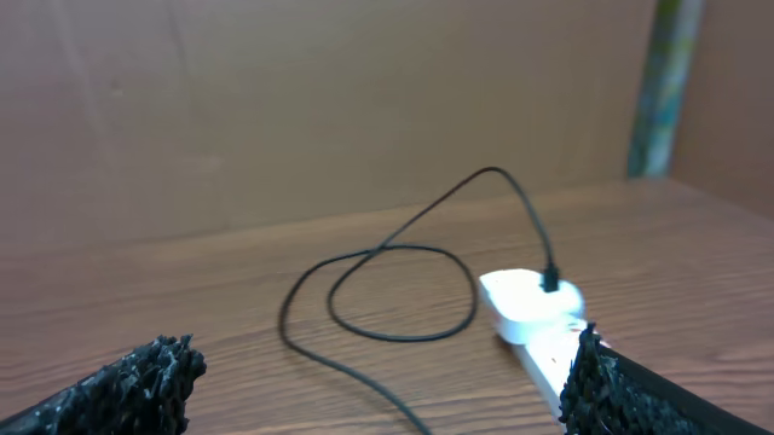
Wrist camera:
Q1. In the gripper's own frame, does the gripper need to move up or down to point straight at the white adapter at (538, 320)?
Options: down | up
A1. down

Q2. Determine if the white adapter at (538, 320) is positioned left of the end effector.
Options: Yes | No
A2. No

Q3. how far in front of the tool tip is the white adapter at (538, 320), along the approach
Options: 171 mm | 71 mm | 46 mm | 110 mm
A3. 171 mm

